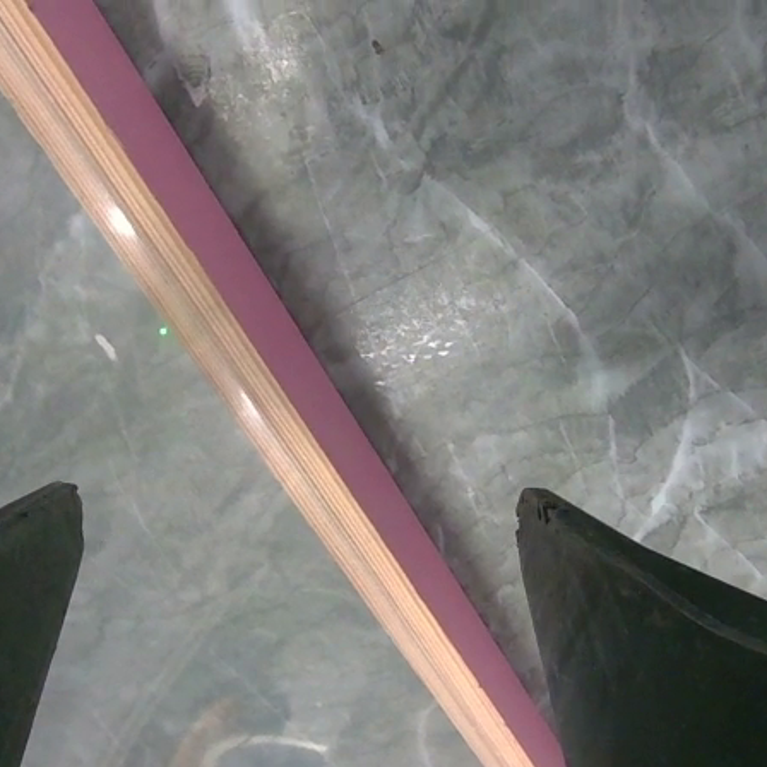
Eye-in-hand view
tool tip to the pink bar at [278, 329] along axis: 4 cm
